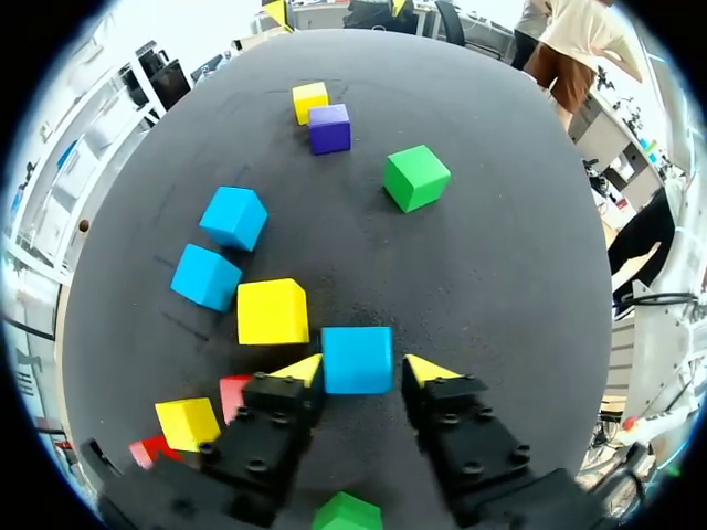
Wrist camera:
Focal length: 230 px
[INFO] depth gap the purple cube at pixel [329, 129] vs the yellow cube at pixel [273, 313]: 4.6cm
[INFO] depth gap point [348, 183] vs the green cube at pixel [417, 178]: 3.4cm
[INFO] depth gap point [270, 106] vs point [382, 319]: 6.9cm
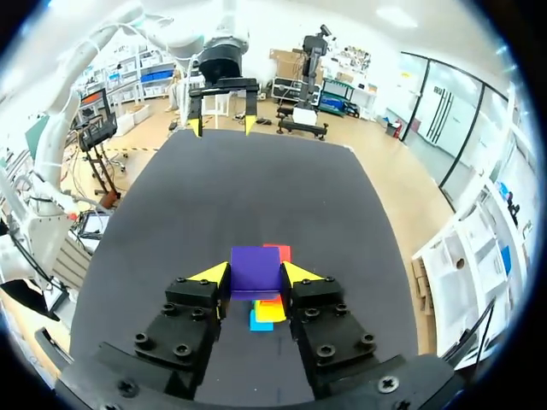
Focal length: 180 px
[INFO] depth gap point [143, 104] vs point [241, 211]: 220.8cm
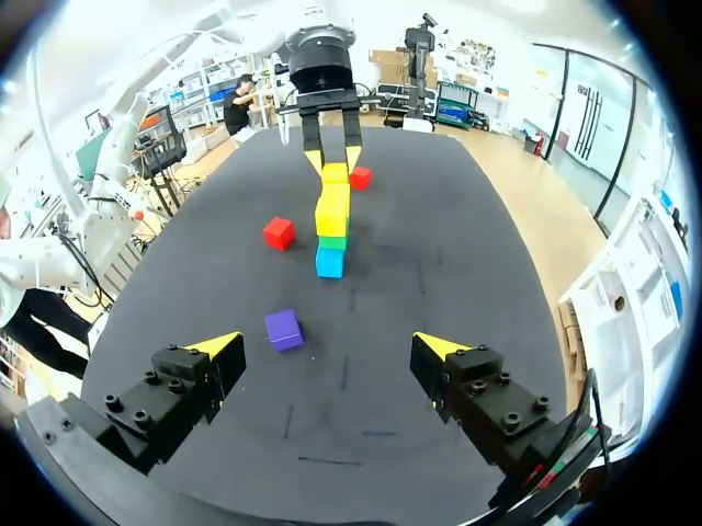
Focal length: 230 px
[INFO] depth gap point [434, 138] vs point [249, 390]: 41.0cm
